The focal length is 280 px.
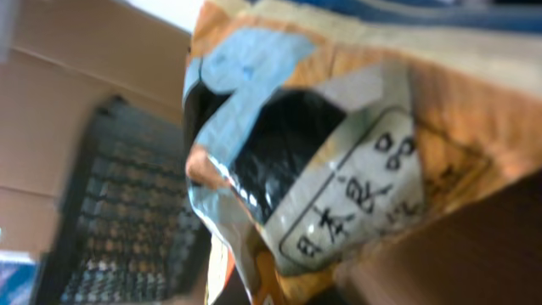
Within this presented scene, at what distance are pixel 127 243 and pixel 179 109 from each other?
50.1 cm

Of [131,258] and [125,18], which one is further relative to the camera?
[125,18]

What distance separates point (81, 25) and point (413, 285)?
94.3 cm

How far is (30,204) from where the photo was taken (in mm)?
813

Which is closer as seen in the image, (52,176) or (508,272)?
(508,272)

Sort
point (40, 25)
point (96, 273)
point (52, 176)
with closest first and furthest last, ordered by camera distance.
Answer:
1. point (96, 273)
2. point (40, 25)
3. point (52, 176)

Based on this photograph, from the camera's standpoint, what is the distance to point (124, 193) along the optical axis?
464 mm

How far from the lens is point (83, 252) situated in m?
0.47

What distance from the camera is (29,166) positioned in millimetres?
789

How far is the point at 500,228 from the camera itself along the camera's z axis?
0.16m

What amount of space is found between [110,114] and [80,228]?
196 millimetres

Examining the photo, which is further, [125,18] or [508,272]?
[125,18]

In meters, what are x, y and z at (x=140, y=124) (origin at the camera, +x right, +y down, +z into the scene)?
(-0.236, -0.051, 0.495)

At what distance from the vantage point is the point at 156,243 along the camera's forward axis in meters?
0.52

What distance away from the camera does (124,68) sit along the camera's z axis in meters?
0.81

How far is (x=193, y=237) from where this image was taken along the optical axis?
1.815 ft

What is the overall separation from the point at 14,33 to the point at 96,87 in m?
0.21

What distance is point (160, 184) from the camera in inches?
19.14

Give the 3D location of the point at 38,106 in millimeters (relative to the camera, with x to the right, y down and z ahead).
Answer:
(-649, -128, 756)

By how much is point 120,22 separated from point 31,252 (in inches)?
29.61

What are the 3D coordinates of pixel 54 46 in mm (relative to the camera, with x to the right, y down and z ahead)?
(-586, -288, 733)

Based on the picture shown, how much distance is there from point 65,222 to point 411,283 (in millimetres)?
495

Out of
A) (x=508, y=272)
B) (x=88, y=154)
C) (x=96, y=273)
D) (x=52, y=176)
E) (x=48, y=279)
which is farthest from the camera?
(x=52, y=176)
